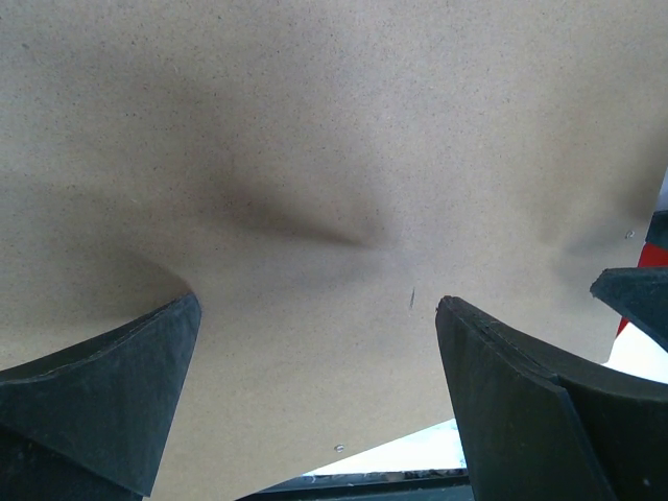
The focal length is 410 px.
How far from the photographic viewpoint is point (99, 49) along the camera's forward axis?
0.11 metres

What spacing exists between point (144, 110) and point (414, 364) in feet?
0.59

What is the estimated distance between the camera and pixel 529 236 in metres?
0.20

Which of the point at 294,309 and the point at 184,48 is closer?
the point at 184,48

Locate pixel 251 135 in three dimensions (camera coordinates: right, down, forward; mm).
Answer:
(-29, -40, 136)

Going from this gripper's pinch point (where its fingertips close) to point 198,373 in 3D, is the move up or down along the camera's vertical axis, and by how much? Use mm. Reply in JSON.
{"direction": "down", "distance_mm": 33}

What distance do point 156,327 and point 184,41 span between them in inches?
3.21

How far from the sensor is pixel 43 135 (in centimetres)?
11.6

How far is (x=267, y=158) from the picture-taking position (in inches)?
5.57

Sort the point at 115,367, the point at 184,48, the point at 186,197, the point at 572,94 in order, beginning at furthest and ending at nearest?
the point at 572,94, the point at 186,197, the point at 184,48, the point at 115,367

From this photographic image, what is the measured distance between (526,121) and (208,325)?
0.517 feet

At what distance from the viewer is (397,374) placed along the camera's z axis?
22.5 cm

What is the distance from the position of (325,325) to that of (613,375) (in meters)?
0.13

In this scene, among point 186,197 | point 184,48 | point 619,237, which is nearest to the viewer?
point 184,48

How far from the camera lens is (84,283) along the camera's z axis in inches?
5.58

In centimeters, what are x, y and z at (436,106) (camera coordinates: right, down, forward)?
(3.8, -5.6, 15.4)

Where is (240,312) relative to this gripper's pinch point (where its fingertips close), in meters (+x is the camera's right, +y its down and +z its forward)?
(-0.034, 0.005, 0.021)

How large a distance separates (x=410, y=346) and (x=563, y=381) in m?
0.15

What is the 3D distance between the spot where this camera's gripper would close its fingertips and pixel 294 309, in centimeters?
3.3

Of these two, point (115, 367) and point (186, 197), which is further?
point (186, 197)

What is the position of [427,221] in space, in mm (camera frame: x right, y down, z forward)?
(40, -15, 179)

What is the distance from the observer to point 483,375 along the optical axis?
103mm

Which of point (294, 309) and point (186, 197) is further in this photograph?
point (294, 309)

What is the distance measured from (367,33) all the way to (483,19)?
44 millimetres

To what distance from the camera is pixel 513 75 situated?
15.8cm

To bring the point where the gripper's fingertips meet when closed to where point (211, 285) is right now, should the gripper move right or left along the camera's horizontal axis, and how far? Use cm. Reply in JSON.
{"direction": "left", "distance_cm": 4.3}

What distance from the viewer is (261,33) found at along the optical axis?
4.79 inches
